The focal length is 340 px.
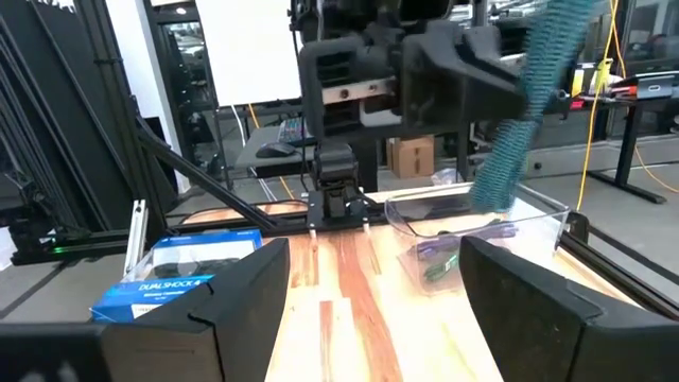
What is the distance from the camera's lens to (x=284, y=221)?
27.79 inches

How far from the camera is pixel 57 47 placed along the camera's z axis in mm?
2288

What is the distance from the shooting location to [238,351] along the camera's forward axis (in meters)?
0.067

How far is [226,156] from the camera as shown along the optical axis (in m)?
3.466

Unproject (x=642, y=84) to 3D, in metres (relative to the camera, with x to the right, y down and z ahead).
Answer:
(1.879, -0.673, 2.169)

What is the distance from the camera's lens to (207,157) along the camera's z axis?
3605mm

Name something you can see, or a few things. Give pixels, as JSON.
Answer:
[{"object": "purple cable", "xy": [437, 246]}, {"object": "clear container", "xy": [530, 216]}, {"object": "green cable", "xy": [440, 268]}]

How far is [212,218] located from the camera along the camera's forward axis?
0.776 metres

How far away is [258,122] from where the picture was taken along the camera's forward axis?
3.145 metres

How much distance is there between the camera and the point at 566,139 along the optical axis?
353.2 centimetres

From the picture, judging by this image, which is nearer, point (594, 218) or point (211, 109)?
point (594, 218)

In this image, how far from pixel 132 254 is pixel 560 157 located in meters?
3.763

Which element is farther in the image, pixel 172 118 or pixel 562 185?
pixel 172 118

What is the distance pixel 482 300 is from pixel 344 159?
57.2 cm

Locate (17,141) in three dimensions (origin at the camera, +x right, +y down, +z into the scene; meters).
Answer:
(-2.124, -0.311, 2.195)

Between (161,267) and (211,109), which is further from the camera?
(211,109)

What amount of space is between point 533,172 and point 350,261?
3.186 metres

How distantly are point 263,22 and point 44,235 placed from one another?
8.190ft
